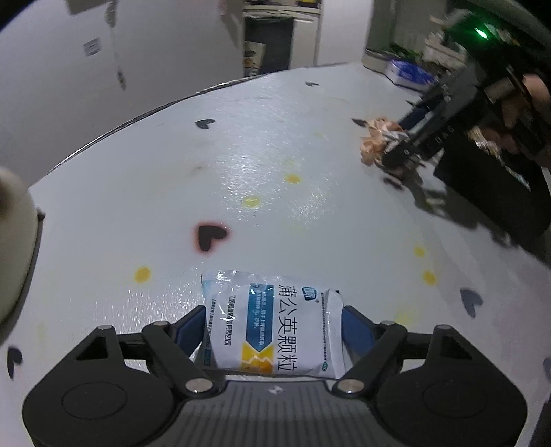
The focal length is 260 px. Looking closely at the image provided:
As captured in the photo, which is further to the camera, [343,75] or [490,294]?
[343,75]

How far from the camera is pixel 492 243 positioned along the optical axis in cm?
21.4

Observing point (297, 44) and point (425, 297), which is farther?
point (297, 44)

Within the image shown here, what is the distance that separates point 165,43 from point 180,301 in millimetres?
1013

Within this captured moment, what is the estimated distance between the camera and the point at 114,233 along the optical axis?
0.640ft

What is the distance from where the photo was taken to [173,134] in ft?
0.951

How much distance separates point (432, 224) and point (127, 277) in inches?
11.00

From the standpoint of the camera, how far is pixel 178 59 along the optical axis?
74.9cm

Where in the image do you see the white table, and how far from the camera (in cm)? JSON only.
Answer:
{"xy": [276, 172], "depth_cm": 24.9}

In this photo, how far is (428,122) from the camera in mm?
181

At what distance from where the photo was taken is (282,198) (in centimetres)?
22.7

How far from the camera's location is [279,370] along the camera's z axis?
132 mm

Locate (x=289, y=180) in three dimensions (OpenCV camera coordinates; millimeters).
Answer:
(14, -68, 242)

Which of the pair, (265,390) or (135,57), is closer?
(265,390)

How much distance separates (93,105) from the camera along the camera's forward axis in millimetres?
626

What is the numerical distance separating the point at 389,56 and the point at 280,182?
0.683 m

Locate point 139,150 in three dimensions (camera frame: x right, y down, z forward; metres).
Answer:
(-0.169, -0.126, 0.270)

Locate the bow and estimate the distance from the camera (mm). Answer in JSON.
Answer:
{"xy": [377, 141], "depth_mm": 255}

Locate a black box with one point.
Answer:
(496,186)

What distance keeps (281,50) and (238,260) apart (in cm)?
145.6
